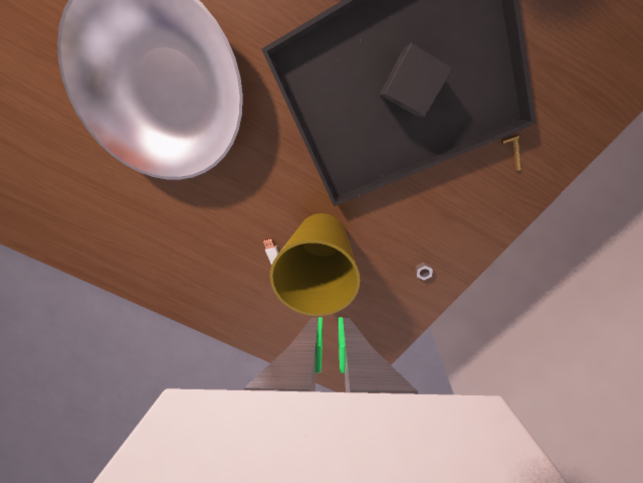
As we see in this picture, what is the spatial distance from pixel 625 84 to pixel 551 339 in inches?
17.89

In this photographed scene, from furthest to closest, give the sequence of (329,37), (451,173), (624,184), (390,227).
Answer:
(624,184)
(390,227)
(451,173)
(329,37)

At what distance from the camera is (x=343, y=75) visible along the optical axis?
293 millimetres

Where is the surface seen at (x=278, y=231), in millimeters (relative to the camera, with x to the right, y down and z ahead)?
(-56, -13, 379)

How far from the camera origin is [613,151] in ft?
2.026

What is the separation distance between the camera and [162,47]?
0.293m

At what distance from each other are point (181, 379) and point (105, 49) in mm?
2061

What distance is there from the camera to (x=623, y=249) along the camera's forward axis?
511mm

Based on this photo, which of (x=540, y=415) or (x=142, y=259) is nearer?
(x=142, y=259)

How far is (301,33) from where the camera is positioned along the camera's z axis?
0.893 ft

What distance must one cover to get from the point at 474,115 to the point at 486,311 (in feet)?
1.896

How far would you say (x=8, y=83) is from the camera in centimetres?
32.3

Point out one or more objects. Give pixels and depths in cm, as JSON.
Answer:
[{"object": "nut", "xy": [426, 274], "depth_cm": 38.5}, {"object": "hex key", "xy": [515, 149], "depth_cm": 31.0}, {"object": "cup", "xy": [316, 268], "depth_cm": 36.5}, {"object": "tray", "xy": [359, 64], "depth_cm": 28.7}, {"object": "USB stick", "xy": [270, 250], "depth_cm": 38.2}, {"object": "block", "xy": [416, 79], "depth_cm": 25.2}]

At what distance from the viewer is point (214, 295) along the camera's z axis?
435 mm

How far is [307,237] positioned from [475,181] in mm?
209

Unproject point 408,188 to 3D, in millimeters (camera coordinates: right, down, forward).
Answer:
(102, -62, 341)

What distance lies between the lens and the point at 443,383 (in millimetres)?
1722

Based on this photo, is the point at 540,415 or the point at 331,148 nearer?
the point at 331,148
